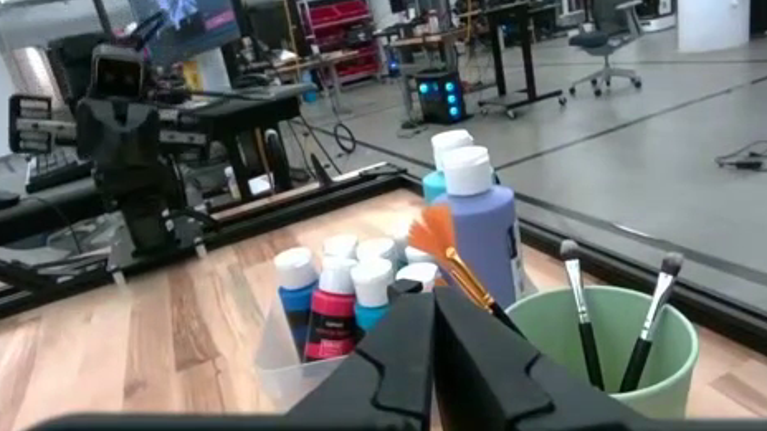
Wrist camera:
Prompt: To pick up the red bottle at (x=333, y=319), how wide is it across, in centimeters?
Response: Something like 2.9 centimeters.

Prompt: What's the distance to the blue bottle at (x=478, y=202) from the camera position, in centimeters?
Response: It's about 30.5 centimeters away.

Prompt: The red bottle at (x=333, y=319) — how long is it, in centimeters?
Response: Best guess, 6.6 centimeters.

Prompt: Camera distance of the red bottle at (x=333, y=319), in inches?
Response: Roughly 14.2 inches.

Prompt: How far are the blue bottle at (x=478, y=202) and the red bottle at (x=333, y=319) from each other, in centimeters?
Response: Close to 12.9 centimeters.

